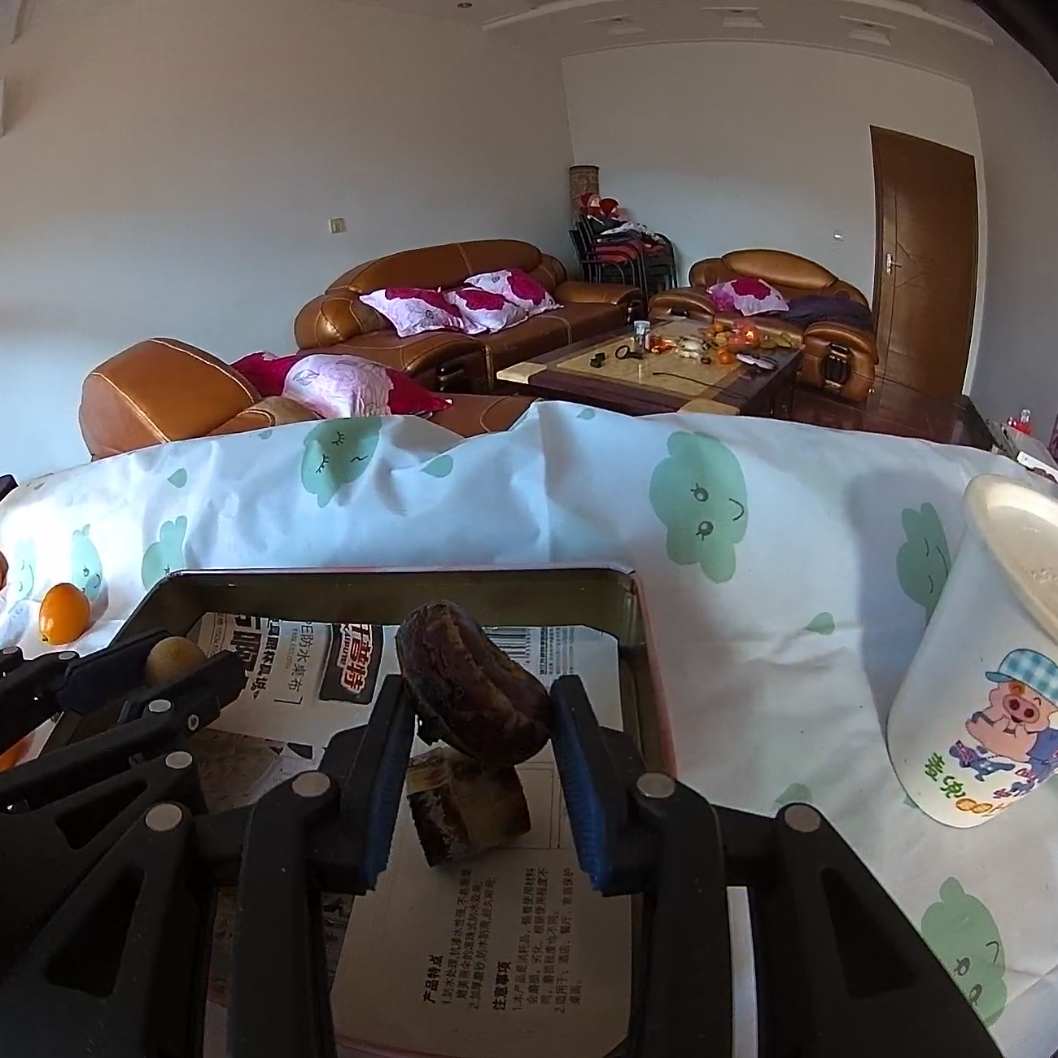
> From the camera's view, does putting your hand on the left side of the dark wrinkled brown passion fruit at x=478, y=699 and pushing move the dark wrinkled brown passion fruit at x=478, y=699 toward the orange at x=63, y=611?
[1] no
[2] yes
1
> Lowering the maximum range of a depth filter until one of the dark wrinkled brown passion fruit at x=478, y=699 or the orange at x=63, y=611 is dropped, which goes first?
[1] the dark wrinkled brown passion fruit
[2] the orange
2
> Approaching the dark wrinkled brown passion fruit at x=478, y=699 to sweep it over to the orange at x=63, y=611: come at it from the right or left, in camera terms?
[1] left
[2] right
2
